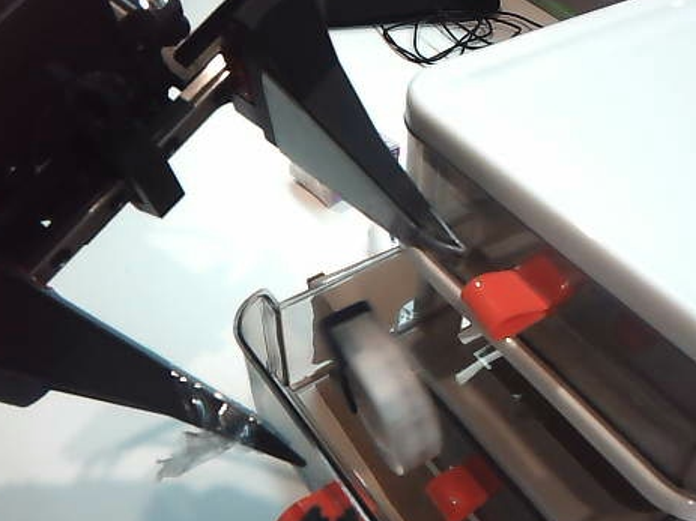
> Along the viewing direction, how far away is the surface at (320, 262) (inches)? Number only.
19.5
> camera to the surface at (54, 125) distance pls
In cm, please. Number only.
18.4
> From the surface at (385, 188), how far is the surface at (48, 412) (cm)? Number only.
29.7
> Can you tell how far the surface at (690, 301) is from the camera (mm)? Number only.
130
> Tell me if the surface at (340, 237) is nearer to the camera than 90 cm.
Yes.
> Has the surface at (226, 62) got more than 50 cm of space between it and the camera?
No.
